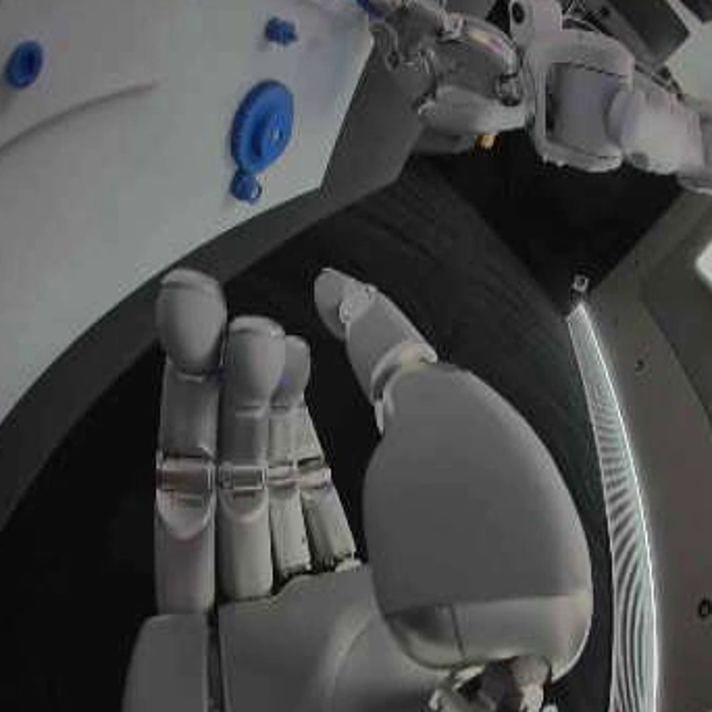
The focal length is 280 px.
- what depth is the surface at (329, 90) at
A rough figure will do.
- 24 cm
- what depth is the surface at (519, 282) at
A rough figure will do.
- 206 cm
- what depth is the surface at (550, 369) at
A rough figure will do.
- 158 cm
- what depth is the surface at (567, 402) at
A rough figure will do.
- 149 cm
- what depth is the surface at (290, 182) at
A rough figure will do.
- 28 cm
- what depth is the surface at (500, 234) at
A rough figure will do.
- 243 cm
